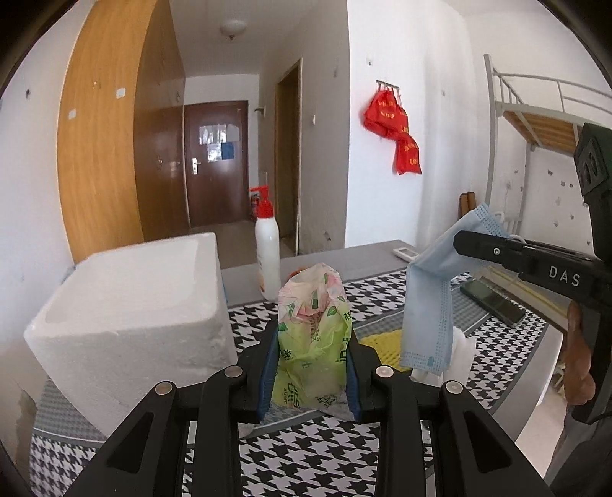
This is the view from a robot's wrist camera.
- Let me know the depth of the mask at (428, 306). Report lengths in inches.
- 6.8 inches
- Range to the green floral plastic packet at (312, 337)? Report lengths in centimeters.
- 10.6 centimeters
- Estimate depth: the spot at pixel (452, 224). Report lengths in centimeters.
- 198.8 centimeters
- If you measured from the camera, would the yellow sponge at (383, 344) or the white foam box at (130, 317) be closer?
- The white foam box
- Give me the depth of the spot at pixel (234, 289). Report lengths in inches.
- 17.7 inches
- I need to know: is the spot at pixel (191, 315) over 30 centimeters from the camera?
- No
